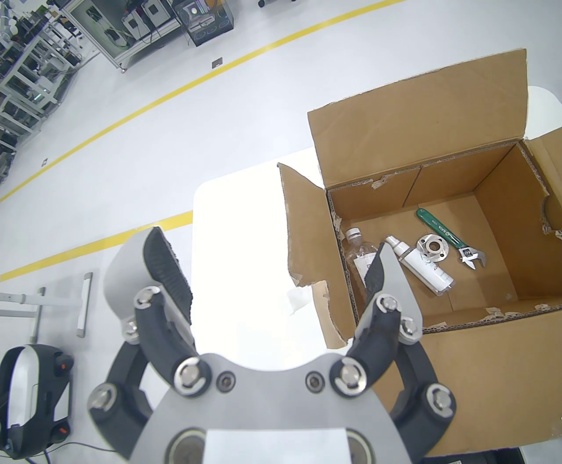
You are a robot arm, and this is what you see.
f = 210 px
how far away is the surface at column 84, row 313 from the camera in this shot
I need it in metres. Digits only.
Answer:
1.49
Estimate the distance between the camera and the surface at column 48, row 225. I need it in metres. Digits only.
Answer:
2.08
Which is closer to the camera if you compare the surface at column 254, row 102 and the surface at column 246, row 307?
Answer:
surface at column 246, row 307
